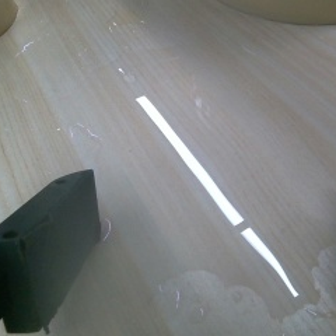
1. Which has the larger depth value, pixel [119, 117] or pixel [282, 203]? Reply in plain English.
From the camera's viewpoint, the farther of pixel [119, 117] and pixel [282, 203] is pixel [119, 117].
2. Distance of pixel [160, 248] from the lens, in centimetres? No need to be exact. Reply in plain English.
The scene depth at pixel [160, 248] is 10 cm.
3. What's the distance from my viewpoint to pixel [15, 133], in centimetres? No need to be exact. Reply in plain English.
The range from the camera to pixel [15, 133] is 13 cm.
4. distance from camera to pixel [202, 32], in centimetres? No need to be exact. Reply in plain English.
Pixel [202, 32] sits 15 cm from the camera.
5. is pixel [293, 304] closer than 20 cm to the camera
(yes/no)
yes
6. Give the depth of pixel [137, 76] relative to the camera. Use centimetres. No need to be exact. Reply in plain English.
Relative to the camera, pixel [137, 76] sits at a depth of 14 cm.
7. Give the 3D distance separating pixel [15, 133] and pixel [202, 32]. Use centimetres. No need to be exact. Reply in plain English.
The distance separating pixel [15, 133] and pixel [202, 32] is roughly 9 cm.
